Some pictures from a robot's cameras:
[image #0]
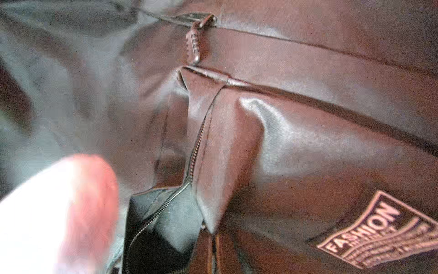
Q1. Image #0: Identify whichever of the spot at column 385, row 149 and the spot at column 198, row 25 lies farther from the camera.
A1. spot at column 198, row 25

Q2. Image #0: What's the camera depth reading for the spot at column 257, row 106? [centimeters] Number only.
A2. 9.5

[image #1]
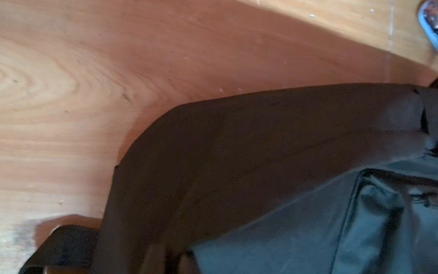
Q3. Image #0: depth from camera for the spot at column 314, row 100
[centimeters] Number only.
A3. 9.3

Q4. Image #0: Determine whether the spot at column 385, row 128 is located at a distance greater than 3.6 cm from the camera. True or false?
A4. True.

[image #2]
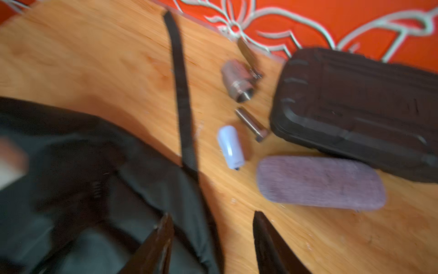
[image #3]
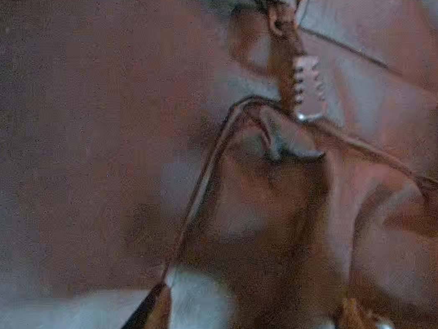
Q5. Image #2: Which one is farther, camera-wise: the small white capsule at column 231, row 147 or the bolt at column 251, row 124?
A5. bolt

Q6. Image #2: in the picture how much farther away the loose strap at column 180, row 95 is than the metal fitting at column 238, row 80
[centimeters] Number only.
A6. 4.0

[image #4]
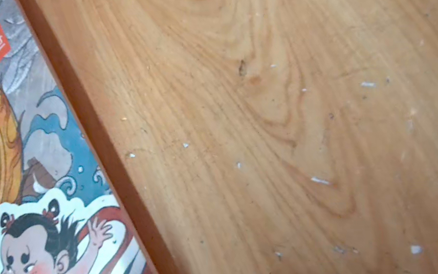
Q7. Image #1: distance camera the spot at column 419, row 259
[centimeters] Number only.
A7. 30.9

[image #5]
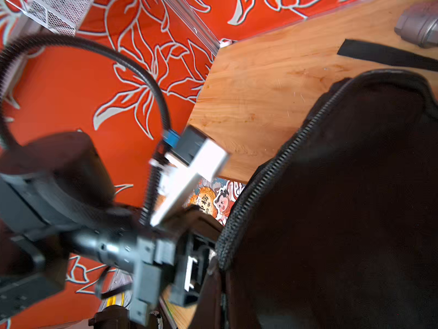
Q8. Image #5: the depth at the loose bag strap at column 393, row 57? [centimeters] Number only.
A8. 27.2

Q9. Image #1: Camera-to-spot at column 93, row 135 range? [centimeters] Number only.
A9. 18.9

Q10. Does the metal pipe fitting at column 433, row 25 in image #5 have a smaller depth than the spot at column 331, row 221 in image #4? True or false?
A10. False.

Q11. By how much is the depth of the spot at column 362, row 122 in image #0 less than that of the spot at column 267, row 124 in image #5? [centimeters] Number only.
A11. 31.9

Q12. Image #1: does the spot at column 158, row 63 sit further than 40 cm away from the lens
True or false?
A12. False.

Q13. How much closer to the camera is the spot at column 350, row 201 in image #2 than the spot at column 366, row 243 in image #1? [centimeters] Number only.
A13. 9.7

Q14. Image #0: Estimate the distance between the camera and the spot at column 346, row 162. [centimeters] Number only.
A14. 8.8

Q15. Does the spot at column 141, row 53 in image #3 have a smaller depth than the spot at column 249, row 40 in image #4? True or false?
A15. True.

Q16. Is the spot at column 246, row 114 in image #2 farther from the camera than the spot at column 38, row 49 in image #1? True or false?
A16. True.

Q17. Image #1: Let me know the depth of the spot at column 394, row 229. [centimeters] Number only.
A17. 28.8

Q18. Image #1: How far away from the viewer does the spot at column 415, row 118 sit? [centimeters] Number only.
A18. 24.1

